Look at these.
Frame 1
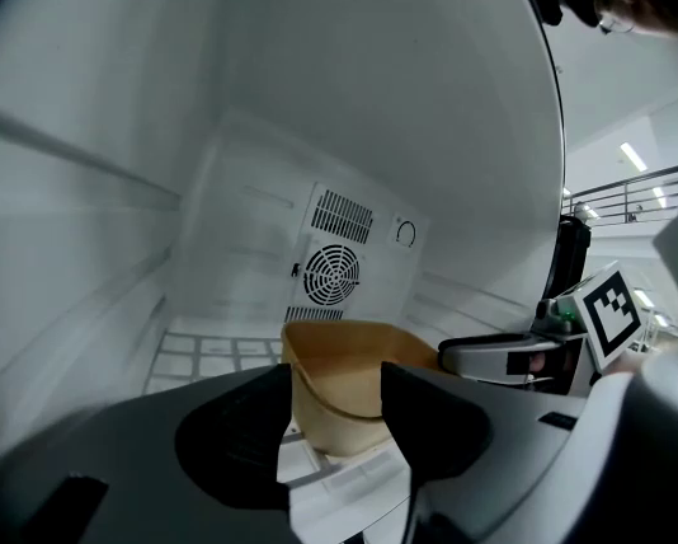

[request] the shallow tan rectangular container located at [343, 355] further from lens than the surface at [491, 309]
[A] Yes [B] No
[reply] [B]
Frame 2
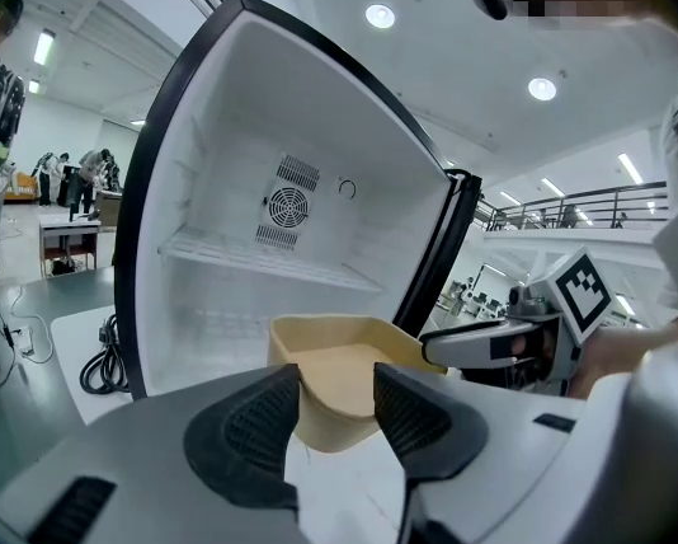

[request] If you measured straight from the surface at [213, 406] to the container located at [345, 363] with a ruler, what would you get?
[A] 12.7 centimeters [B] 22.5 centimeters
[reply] [A]
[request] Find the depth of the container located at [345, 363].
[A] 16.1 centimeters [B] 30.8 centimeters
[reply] [A]
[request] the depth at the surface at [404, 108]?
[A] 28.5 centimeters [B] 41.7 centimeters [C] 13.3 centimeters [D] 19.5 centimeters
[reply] [D]
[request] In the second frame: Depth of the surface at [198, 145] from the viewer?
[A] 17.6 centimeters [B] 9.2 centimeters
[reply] [A]
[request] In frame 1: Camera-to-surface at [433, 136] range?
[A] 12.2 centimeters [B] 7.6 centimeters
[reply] [A]
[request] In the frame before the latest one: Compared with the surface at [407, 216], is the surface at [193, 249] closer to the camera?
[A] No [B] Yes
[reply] [B]
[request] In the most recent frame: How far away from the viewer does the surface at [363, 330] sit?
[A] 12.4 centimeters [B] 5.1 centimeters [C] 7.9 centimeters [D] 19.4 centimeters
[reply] [D]
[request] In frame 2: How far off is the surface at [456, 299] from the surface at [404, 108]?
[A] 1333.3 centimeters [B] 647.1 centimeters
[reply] [B]
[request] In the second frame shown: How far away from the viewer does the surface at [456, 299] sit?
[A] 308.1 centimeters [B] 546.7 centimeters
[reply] [B]
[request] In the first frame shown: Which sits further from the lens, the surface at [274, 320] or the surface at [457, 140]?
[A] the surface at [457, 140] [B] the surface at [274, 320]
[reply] [B]
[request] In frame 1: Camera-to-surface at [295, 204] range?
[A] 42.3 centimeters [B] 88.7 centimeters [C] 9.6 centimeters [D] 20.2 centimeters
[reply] [D]
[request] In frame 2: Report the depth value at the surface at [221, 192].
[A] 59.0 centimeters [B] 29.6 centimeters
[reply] [B]
